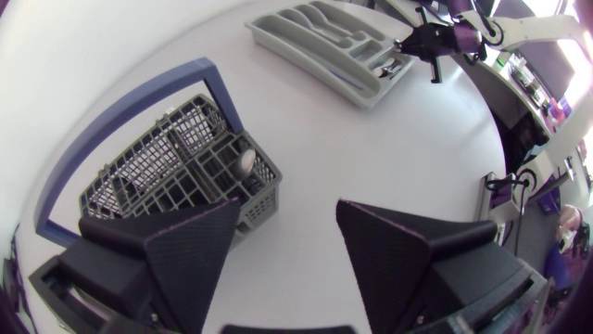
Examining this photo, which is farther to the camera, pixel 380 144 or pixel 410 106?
pixel 410 106

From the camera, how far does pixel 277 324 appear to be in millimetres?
208

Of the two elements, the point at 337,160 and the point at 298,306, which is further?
the point at 337,160

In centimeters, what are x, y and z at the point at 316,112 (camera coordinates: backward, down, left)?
(-37.3, -7.0, -5.2)

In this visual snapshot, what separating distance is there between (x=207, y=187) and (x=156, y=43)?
0.56 metres

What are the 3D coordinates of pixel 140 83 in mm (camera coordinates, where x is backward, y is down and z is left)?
(-415, -170, 371)

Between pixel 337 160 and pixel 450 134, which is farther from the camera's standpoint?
pixel 450 134

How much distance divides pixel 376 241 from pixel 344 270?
22.8 cm

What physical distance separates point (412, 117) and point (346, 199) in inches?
9.41

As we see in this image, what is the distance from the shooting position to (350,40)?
0.43 m

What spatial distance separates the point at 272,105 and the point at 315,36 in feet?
0.65

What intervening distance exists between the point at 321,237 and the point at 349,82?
0.31m

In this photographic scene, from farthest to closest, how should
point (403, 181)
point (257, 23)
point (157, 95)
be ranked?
point (257, 23) > point (403, 181) > point (157, 95)

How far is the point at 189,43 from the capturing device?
0.49 m

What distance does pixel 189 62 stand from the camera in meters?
0.13

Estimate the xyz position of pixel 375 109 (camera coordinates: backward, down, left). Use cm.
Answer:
(-38.5, -8.4, -17.4)

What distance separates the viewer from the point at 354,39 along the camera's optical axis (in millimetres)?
473

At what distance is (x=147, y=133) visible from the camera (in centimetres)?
20.1

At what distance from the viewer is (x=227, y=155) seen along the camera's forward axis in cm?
19.6

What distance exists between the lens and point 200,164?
0.611ft

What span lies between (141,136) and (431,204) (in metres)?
0.44

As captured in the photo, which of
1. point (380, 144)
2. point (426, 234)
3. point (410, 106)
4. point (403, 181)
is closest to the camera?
point (426, 234)

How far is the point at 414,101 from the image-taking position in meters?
0.40
